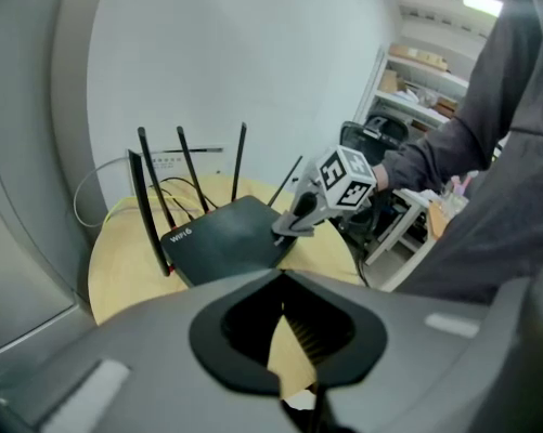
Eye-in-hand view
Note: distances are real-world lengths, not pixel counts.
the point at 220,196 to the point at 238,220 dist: 15.8 centimetres
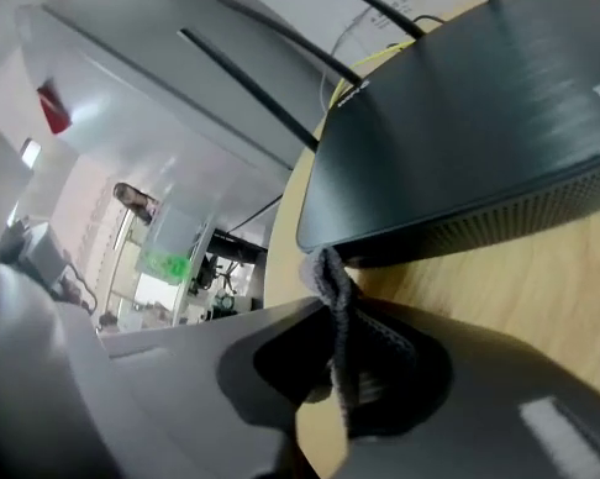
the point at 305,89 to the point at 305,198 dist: 53.9 centimetres
